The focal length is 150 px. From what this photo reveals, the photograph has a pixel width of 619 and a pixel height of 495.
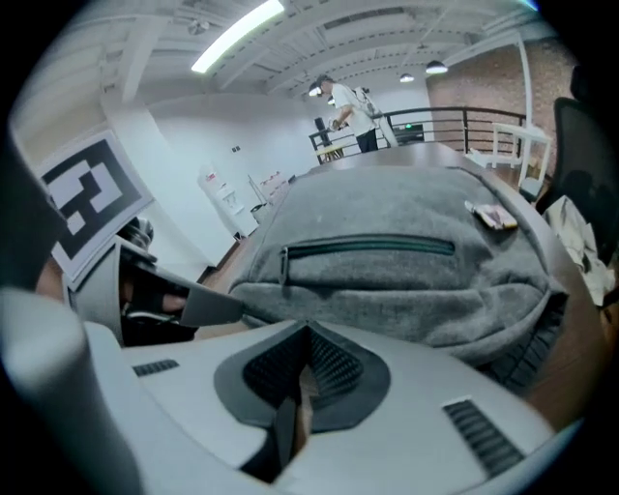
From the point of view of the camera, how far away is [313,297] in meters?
0.120

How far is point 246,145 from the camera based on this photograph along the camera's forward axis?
2.502 m

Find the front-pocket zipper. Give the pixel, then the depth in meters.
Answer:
[372, 247], 0.112 meters

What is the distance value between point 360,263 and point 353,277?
0.013 m

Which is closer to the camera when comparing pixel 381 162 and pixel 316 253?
pixel 316 253

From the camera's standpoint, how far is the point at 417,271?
0.093m

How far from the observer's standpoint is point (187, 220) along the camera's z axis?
1603mm

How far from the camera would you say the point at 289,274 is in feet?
0.460

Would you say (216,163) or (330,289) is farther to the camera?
(216,163)

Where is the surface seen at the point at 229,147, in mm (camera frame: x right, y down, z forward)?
(-1472, -1846, 2218)

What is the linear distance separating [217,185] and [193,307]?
2370 millimetres

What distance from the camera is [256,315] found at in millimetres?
144

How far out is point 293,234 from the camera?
16.5 centimetres

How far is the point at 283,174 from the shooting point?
3.389m

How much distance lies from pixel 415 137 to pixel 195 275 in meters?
5.100

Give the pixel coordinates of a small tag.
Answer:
(492,216)

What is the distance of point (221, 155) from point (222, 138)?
38.3cm

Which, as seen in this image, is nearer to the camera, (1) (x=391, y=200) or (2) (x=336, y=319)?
(2) (x=336, y=319)

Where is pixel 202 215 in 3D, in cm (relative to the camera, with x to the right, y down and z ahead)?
(-151.1, -44.3, 178.8)
